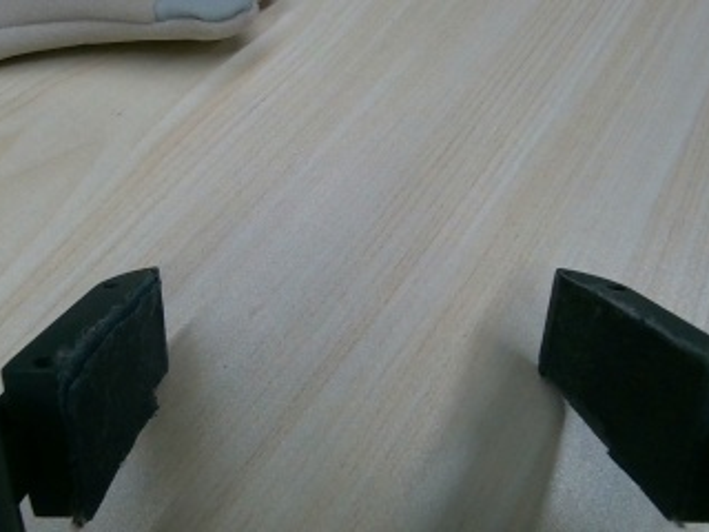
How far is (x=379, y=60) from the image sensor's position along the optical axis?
0.497 ft

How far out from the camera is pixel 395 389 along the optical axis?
0.342 feet

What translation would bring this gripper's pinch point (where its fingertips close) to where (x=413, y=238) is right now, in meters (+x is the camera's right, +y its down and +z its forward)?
(0.015, -0.014, 0.008)

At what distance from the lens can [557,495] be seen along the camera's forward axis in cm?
9.7

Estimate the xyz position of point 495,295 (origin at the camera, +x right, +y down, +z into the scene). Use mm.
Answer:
(33, 7, 117)

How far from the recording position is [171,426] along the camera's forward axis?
0.096 meters

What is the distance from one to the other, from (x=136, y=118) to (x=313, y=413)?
0.318 feet

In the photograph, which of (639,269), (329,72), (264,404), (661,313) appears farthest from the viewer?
(329,72)

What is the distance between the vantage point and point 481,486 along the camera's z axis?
0.097 m

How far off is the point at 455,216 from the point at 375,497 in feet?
0.228

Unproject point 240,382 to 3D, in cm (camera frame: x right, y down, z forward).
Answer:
(-2.5, 2.5, 10.2)

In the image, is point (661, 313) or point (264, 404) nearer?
point (661, 313)

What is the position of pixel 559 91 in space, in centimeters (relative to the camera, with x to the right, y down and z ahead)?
(6.1, -5.2, 15.0)

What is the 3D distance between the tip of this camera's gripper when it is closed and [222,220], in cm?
3.9

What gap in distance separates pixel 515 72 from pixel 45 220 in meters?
0.142

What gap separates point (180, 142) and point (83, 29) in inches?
1.81

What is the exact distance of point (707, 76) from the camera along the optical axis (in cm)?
15.7

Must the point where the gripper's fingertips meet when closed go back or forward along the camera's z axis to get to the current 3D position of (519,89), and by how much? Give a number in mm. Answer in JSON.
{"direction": "forward", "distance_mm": 36}

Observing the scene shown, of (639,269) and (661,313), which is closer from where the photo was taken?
(661,313)

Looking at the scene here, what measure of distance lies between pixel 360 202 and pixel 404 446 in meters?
0.060

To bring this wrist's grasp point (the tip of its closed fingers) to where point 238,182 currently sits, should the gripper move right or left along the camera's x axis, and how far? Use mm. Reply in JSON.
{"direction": "left", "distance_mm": 31}

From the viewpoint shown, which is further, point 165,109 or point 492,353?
point 165,109

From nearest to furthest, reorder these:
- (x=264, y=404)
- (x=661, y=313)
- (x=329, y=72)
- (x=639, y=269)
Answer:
(x=661, y=313)
(x=264, y=404)
(x=639, y=269)
(x=329, y=72)

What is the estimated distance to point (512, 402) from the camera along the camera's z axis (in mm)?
105

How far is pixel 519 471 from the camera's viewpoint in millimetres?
99

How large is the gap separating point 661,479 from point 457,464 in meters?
0.037

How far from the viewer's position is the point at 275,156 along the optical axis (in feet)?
0.429
